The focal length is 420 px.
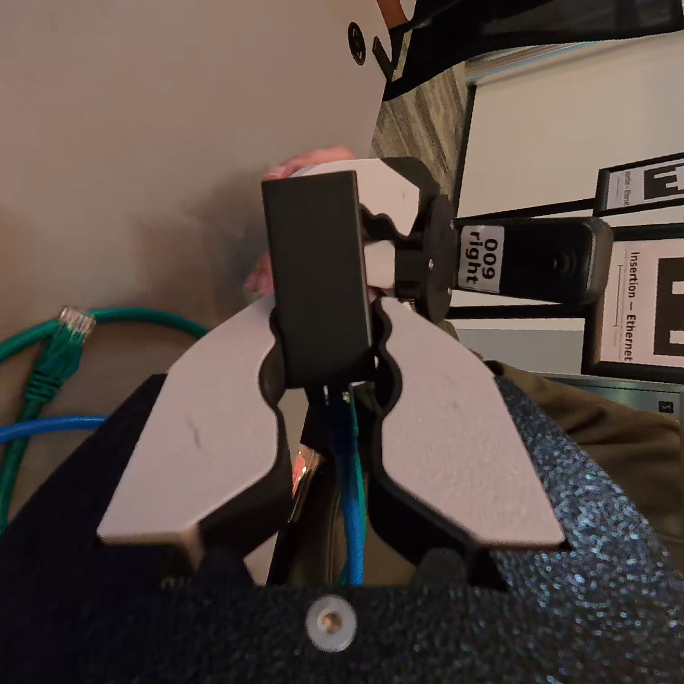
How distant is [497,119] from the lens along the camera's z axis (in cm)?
327.2

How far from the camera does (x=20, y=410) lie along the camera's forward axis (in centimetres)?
16.6

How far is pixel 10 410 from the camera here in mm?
165

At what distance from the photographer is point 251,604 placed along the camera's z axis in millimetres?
51

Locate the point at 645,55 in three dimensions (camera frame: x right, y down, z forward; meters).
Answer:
(2.079, -1.976, 2.899)

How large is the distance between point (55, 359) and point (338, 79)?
0.332 m

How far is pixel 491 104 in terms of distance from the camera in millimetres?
3347

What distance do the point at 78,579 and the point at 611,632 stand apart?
69 mm

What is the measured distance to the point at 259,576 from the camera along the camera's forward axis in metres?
0.302

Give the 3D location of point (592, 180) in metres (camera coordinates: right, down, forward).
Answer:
(1.622, -1.052, 2.744)

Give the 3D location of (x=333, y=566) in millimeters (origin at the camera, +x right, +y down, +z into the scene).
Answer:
(-9, 196, 370)

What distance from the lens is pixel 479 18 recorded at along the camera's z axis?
0.877 m

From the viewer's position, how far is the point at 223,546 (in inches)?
2.36

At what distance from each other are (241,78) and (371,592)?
0.301m

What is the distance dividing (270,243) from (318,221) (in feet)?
0.043

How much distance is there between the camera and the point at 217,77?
24.9 centimetres

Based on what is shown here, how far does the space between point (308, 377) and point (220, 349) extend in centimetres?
2.3

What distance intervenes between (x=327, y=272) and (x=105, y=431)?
5.9cm
